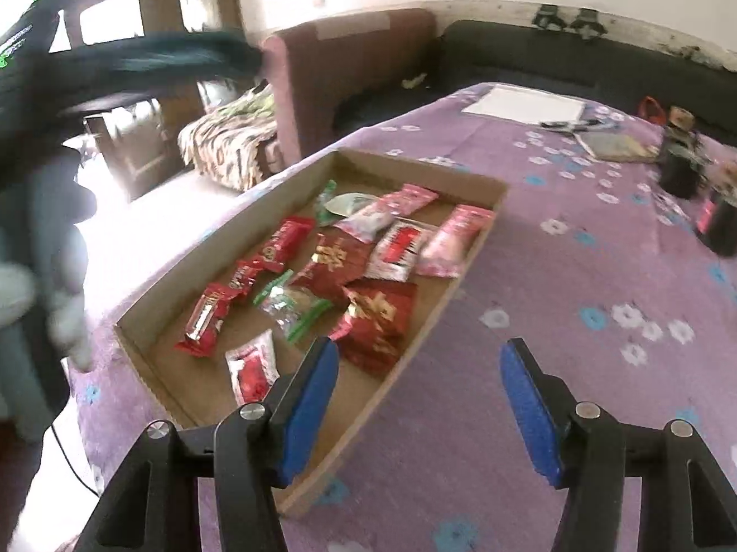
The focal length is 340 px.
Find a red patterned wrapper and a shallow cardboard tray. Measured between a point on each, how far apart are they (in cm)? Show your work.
Red patterned wrapper: at (369, 334), depth: about 19.6 cm
Shallow cardboard tray: at (192, 387), depth: about 19.1 cm
Gap in the image plane: about 13.8 cm
Depth gap = 19.6 - 19.1 = 0.5 cm
Distance = sqrt(gap in the image plane^2 + depth gap^2) = sqrt(13.8^2 + 0.5^2) = 13.8 cm
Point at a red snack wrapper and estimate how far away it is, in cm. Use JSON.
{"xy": [201, 329], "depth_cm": 20.8}
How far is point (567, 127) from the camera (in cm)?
48.3
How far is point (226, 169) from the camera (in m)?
1.811
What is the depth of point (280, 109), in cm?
127.8
